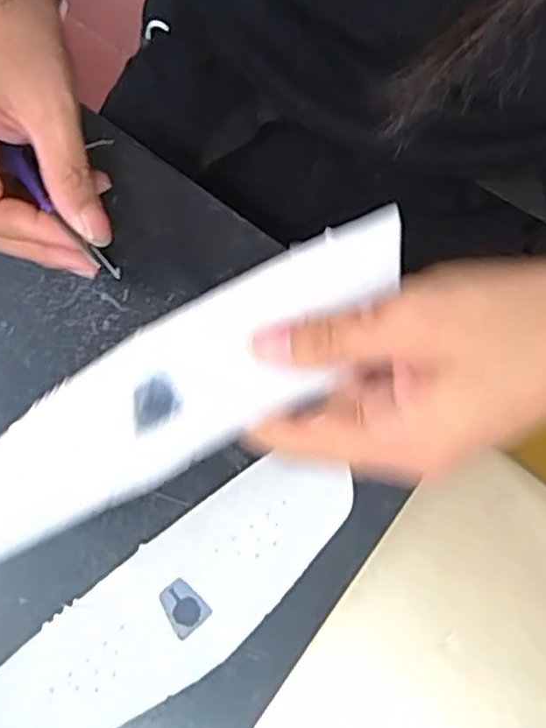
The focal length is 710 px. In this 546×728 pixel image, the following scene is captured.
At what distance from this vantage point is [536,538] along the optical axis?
34.5 centimetres

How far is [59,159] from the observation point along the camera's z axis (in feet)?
0.90

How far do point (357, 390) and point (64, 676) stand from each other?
0.590 feet

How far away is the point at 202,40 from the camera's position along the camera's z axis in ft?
1.32

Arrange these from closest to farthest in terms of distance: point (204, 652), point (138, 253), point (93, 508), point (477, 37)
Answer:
point (477, 37)
point (93, 508)
point (204, 652)
point (138, 253)

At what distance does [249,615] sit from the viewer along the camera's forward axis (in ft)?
1.03

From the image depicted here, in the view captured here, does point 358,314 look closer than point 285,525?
Yes

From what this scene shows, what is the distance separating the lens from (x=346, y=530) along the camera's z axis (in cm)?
32.3

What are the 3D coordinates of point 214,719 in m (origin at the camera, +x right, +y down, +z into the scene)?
(-0.025, 0.147, 0.307)

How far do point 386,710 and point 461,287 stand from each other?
21.3 centimetres

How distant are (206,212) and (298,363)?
0.14m

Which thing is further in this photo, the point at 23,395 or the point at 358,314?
the point at 23,395

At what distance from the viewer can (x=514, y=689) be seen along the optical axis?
337 mm

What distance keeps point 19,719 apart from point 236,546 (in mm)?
111

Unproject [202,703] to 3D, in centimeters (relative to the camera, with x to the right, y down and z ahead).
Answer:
(-3.0, 14.0, 30.7)

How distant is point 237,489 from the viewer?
1.063 feet

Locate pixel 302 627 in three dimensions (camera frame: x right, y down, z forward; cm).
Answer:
(1.3, 11.3, 31.6)

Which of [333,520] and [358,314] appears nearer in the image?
[358,314]

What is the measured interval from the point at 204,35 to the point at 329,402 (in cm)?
26.8

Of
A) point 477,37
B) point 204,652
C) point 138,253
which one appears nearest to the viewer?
point 477,37

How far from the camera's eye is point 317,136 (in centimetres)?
38.2

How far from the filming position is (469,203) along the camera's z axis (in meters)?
0.40
